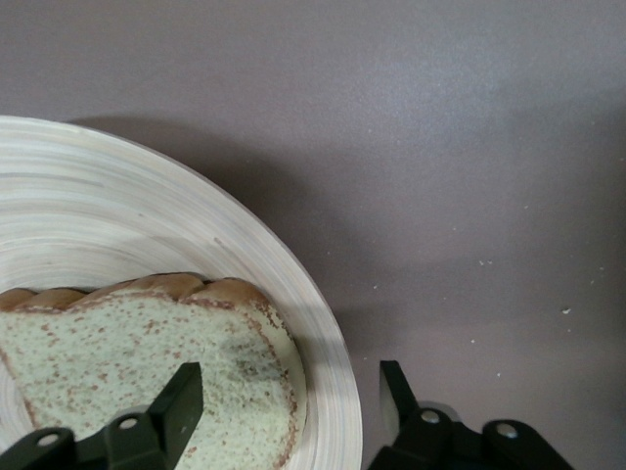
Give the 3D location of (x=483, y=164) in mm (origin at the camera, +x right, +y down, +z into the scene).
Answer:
(87, -37, 195)

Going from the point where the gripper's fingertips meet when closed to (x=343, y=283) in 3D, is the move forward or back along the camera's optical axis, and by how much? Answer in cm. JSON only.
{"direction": "forward", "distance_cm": 4.6}

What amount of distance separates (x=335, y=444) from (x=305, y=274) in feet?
0.30

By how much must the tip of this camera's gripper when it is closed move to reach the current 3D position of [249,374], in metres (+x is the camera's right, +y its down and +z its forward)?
(-0.019, 0.003, 0.008)

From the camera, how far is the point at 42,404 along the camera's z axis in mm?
185

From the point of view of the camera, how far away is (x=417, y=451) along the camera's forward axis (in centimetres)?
9.0

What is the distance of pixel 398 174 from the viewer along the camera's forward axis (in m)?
0.20

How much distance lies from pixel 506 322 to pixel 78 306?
0.22m

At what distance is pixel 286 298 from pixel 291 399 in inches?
1.90

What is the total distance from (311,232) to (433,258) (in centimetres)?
6.8

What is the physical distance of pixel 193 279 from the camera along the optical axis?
0.580 ft

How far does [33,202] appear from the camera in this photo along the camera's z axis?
17.0cm

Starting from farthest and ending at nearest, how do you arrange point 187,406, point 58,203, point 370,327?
1. point 370,327
2. point 58,203
3. point 187,406

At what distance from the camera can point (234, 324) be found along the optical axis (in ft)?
0.54

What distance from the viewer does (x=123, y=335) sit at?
0.570ft

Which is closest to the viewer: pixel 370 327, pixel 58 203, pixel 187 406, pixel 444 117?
pixel 187 406

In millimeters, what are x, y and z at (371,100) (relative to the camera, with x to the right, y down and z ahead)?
(28, -68, 188)

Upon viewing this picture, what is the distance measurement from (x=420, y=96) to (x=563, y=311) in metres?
0.15

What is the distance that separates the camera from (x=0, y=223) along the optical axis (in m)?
0.17

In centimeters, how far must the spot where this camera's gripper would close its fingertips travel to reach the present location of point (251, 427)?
4.0

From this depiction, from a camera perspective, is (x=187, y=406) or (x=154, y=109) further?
(x=154, y=109)

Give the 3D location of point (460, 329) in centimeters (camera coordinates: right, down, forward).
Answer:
(8.3, 5.3, 21.6)

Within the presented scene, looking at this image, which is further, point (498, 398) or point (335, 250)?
point (498, 398)

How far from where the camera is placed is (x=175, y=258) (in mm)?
178

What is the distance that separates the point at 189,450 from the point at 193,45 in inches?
7.88

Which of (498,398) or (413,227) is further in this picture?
(498,398)

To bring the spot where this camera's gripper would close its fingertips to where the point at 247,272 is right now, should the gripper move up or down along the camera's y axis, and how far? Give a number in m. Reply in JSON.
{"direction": "up", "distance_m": 0.043}
